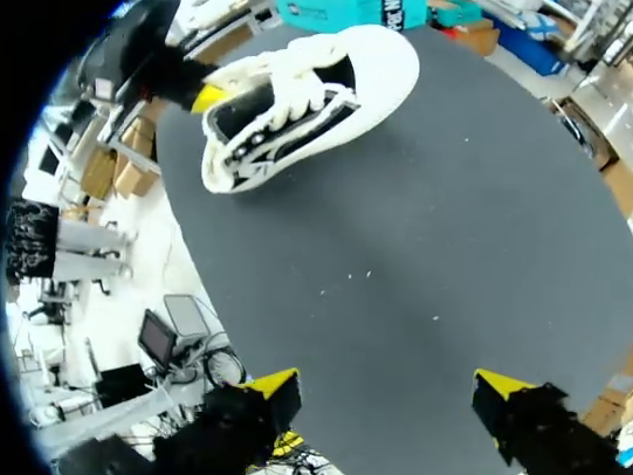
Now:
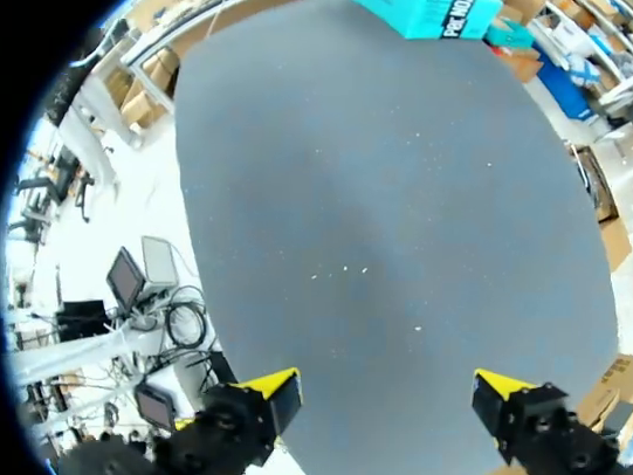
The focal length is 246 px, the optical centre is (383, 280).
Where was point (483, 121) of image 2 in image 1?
[455, 103]
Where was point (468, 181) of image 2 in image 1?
[454, 165]
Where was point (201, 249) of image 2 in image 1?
[216, 289]
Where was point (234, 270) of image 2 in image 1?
[249, 302]
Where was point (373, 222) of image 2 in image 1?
[370, 227]
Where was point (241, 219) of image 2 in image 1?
[246, 253]
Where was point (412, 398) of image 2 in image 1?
[446, 394]
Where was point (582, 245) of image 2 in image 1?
[588, 199]
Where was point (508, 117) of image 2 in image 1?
[479, 93]
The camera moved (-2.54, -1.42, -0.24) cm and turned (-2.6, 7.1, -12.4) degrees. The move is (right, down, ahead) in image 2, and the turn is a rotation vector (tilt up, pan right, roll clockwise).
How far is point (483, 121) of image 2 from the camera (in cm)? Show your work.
In image 1: (455, 103)
Lens distortion: too large to triangulate
Depth ≈ 32.2 cm
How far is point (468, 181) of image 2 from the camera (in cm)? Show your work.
In image 1: (454, 165)
Lens distortion: too large to triangulate
Depth ≈ 31.3 cm
